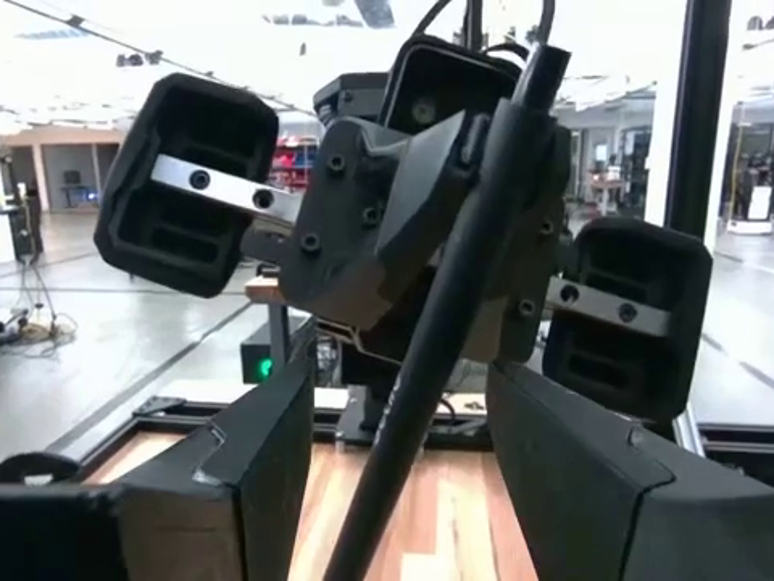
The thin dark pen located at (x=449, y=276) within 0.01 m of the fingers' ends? nope
